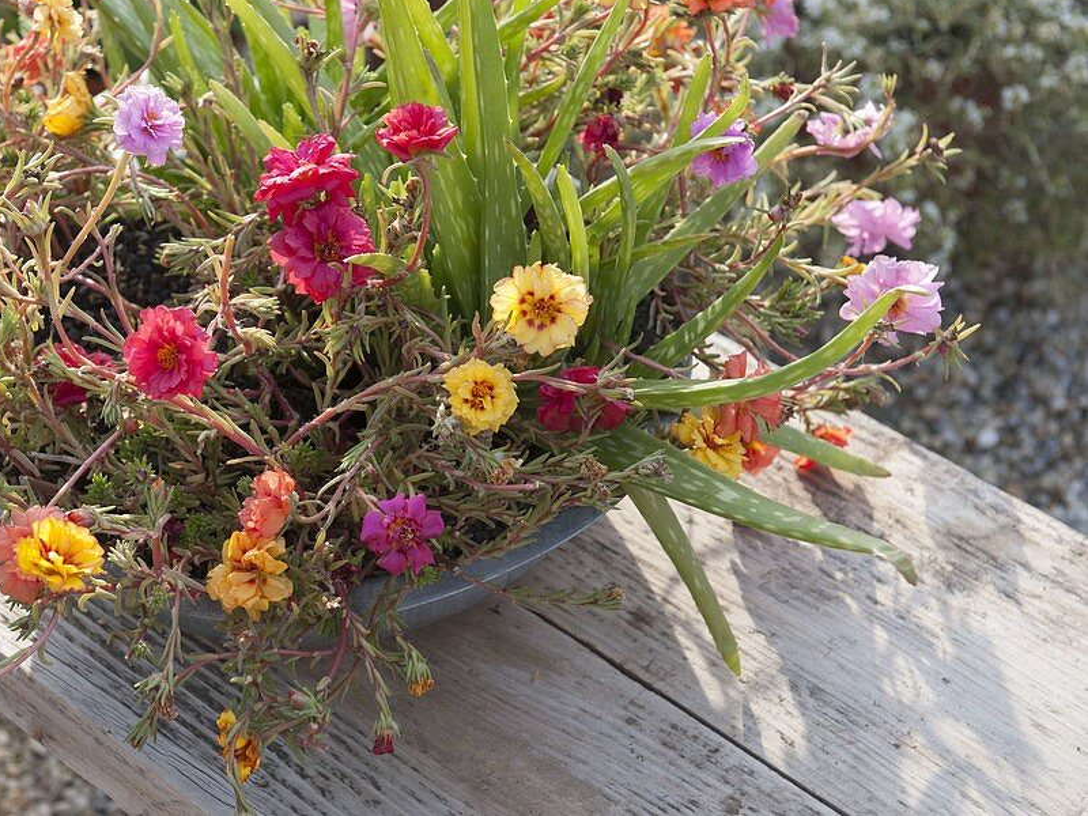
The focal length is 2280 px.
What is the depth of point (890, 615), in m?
1.367
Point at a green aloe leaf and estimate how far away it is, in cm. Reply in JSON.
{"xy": [735, 498], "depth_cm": 122.9}
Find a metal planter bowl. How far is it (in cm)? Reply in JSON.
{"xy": [370, 590], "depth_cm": 121.6}
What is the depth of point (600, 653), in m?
1.349
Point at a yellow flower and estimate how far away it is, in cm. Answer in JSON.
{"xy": [540, 308], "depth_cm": 114.5}
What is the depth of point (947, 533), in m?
1.427
